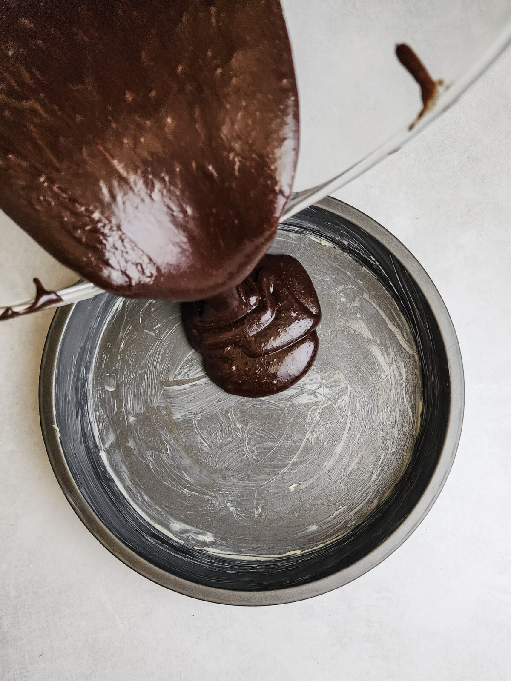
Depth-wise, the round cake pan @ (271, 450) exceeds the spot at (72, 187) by 11.0 centimeters.
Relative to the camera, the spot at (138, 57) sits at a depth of 24.6 centimeters.
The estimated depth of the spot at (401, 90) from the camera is 22.2 centimeters.
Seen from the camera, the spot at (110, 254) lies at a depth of 24.6 centimeters.
